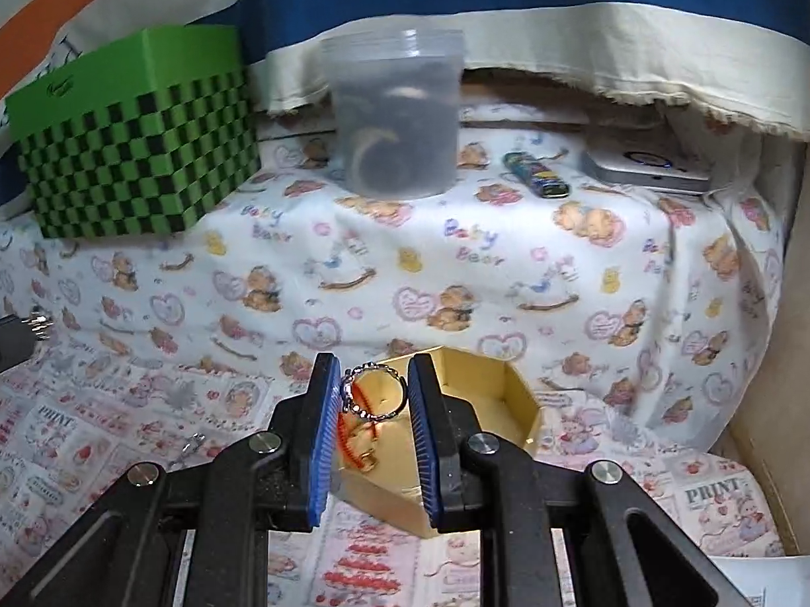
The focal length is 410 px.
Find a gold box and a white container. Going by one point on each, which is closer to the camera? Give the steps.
Gold box: at (386, 490), depth ≈ 17.6 cm
White container: at (393, 81), depth ≈ 21.6 cm
Comparison: 17.6 < 21.6
Closer to the camera: gold box
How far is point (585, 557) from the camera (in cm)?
5.2
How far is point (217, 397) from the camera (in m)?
0.30
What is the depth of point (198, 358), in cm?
32.9
